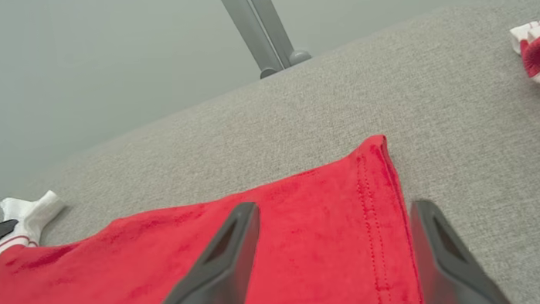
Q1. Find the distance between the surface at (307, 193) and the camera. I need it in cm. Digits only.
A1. 21.2

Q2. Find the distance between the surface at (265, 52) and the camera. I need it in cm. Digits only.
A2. 66.0

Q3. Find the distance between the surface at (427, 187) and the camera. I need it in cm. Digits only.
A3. 18.2

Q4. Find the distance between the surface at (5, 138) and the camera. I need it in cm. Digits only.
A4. 78.3

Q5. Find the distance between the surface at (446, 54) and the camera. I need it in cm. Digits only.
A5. 26.3

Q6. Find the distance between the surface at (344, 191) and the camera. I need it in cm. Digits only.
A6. 19.8

